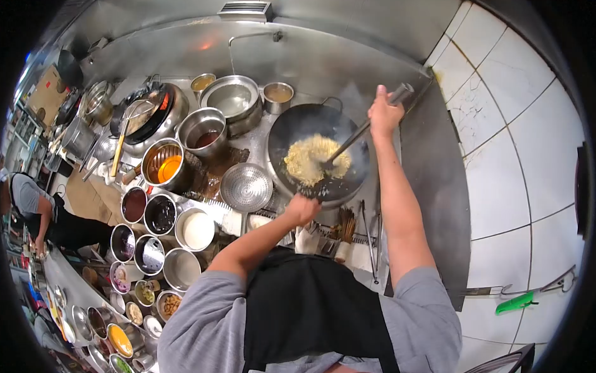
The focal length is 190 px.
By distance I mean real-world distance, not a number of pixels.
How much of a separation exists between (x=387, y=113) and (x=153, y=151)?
0.886m

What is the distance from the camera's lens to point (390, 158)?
40.2cm

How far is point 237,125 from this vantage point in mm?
933

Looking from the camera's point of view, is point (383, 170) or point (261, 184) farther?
point (261, 184)

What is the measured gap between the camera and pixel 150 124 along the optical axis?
2.550 feet

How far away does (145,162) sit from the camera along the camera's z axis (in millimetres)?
666

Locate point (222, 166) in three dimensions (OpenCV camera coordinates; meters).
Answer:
(-0.376, -0.100, 0.910)

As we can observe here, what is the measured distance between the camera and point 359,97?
2.577 feet

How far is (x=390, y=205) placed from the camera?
399 mm

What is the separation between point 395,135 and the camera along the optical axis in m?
1.023

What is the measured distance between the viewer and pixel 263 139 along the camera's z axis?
0.975 metres

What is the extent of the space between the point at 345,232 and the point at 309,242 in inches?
6.95

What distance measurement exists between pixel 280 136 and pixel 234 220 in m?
0.394

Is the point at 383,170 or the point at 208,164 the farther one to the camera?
the point at 208,164

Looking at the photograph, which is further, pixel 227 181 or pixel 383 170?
pixel 227 181

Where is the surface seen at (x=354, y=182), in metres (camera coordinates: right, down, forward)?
(0.239, -0.017, 0.790)

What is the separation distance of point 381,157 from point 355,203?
55.3 centimetres

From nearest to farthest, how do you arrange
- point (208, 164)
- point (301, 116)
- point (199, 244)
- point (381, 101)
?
1. point (381, 101)
2. point (199, 244)
3. point (301, 116)
4. point (208, 164)

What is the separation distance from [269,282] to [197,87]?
1148 millimetres

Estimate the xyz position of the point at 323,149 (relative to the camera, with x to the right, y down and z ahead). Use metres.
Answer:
(0.114, -0.162, 0.846)

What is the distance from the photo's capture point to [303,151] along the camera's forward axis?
0.829 metres

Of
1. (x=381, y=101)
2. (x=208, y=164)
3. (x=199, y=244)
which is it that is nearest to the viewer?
(x=381, y=101)

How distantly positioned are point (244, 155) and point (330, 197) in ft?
1.600
